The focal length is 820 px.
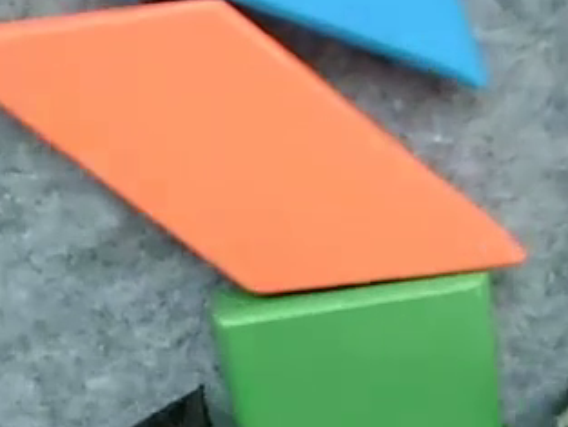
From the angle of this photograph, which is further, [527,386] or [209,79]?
[527,386]

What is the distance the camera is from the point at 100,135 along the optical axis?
0.315 feet

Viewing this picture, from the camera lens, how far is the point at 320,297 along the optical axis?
0.103 m

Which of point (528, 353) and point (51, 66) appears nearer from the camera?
point (51, 66)

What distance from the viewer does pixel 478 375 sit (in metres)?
0.104

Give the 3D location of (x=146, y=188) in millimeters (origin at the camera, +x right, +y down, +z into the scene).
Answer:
(-16, -3, 98)

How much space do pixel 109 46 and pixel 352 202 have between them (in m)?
0.033

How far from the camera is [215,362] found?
115 mm

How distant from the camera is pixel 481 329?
0.102 meters

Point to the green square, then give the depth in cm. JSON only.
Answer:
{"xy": [362, 398], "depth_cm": 10.5}

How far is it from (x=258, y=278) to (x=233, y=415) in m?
0.027

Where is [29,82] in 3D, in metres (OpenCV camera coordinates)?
(-0.029, -0.015, 0.094)

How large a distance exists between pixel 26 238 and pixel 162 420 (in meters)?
0.031

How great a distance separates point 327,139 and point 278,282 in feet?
0.061

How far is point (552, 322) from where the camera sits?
113mm

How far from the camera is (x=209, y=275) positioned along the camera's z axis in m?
0.111

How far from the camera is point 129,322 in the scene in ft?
0.371

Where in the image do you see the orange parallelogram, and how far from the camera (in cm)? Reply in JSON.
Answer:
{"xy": [220, 140], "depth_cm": 9.7}
